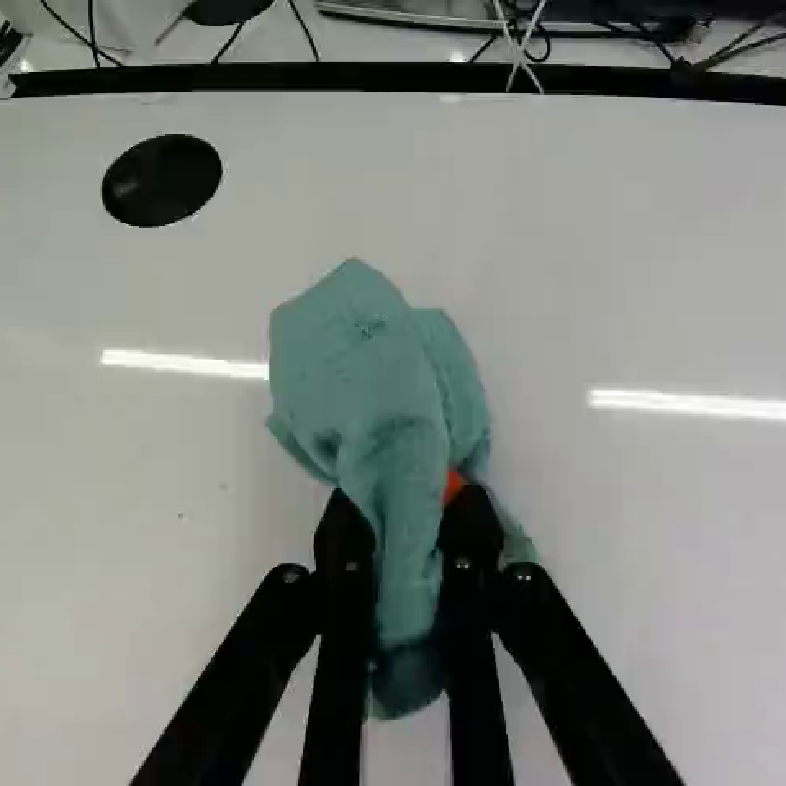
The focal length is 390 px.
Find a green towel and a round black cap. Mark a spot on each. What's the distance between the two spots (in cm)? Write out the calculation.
Green towel: pixel (370, 369), depth ≈ 13.4 cm
Round black cap: pixel (161, 180), depth ≈ 27.6 cm
Difference across the image ≈ 21.8 cm
Depth difference = 27.6 - 13.4 = 14.2 cm
Distance = √(difference across the image² + depth difference²) = √(21.8² + 14.2²) = 26.0 cm
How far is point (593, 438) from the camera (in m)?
0.208
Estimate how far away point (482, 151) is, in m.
0.275
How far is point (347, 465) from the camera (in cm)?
12.2
